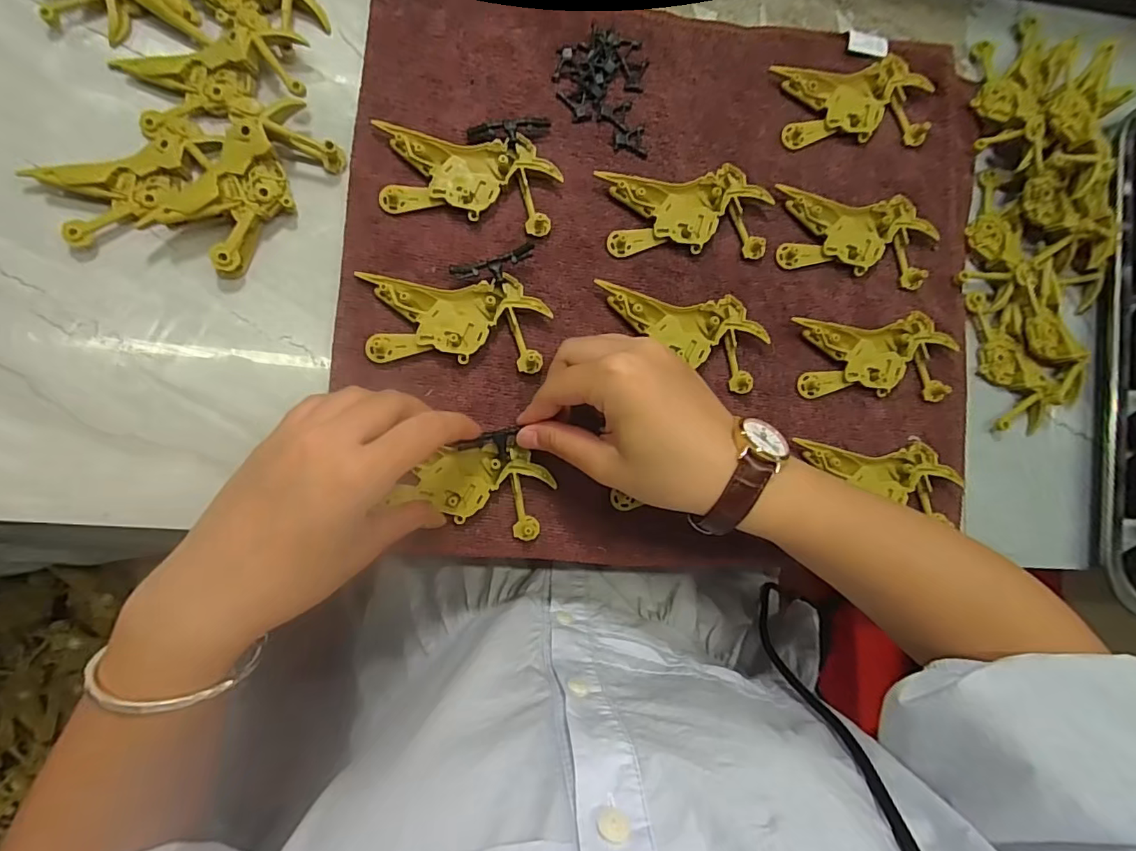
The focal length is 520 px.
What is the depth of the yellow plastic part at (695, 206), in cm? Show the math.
Edge pixels: (610, 195), (774, 198)
Real size ~ 9.9 cm
Size in the image = sqrt((774 - 610)**2 + (198 - 195)**2) = 164 px
Depth = focal length * real size / size in the image = 520 * 9.9 / 164 = 31.4 cm
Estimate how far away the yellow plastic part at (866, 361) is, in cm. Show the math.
Edge pixels: (809, 343), (958, 343)
Real size ~ 9.3 cm
Size in the image = 958 - 809 = 149 px
Depth = focal length * real size / size in the image = 520 * 9.3 / 149 = 32.5 cm
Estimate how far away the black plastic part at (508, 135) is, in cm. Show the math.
Edge pixels: (466, 138), (550, 129)
Real size ~ 5.0 cm
Size in the image = sqrt((550 - 466)**2 + (138 - 129)**2) = 84 px
Depth = focal length * real size / size in the image = 520 * 5.0 / 84 = 31.0 cm
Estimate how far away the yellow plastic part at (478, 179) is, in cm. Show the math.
Edge pixels: (392, 148), (563, 176)
Real size ~ 10.0 cm
Size in the image = sqrt((563 - 392)**2 + (176 - 148)**2) = 173 px
Depth = focal length * real size / size in the image = 520 * 10.0 / 173 = 30.1 cm
